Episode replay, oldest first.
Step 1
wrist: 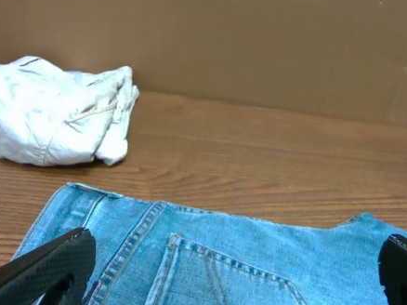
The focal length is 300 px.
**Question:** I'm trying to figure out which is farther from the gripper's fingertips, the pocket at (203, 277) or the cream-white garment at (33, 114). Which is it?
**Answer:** the cream-white garment

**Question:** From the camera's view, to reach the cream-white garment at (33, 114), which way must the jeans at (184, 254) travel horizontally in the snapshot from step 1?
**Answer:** left

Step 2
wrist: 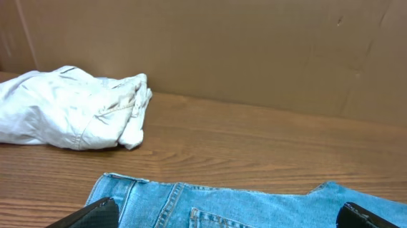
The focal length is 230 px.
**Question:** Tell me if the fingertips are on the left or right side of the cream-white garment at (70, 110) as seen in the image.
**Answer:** right

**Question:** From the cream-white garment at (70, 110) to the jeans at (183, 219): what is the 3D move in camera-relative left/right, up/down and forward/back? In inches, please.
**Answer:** right by 7.7 inches / down by 5.3 inches / back by 3.6 inches

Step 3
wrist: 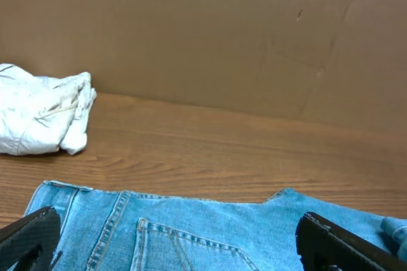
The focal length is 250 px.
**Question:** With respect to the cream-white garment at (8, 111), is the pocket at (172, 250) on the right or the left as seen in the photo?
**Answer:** right

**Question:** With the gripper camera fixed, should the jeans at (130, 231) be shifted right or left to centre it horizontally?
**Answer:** right

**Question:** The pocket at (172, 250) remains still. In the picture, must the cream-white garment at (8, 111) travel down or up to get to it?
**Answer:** down

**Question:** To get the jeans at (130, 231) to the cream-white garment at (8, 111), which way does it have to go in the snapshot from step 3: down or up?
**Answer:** up

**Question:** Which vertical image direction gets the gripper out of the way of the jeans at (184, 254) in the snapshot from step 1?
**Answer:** up

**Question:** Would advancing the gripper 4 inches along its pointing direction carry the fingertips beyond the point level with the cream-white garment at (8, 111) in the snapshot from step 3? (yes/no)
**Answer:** no

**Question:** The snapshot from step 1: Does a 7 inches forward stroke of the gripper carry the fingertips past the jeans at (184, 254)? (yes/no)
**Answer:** yes

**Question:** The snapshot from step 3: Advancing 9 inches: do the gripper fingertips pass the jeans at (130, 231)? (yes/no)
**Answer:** yes

